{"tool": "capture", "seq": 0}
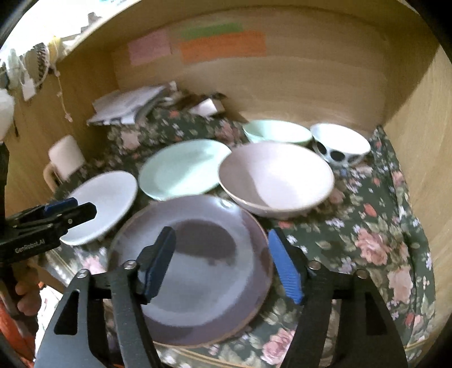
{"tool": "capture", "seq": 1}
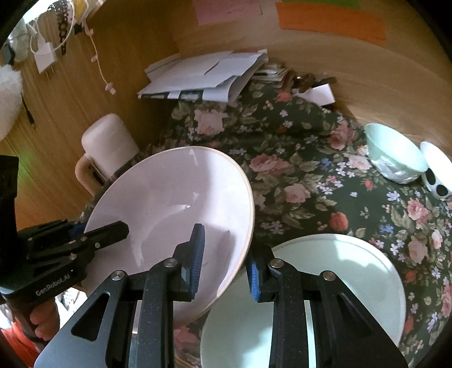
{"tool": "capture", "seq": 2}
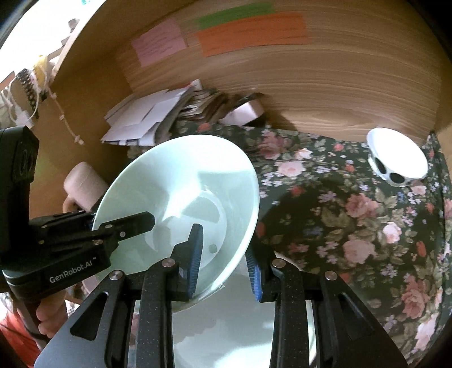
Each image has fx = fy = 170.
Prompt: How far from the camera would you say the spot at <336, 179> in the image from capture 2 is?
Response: 24.5 centimeters.

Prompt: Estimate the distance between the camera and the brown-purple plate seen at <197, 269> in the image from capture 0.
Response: 18.2 centimeters.

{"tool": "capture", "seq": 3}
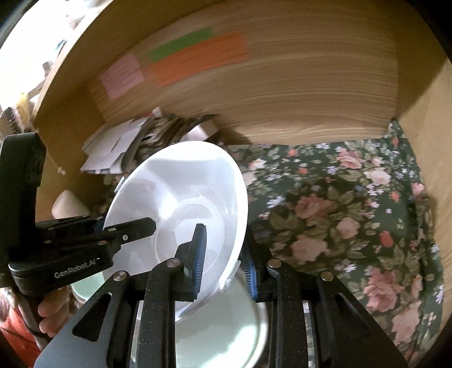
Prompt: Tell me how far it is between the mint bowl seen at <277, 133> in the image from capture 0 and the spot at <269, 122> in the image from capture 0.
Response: 3.3 centimeters.

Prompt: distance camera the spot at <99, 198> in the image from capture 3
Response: 41.2 centimeters.

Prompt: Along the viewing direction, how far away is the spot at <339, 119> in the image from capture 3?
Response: 28.3 centimeters.

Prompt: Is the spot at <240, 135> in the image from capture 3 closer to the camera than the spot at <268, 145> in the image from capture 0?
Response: No.

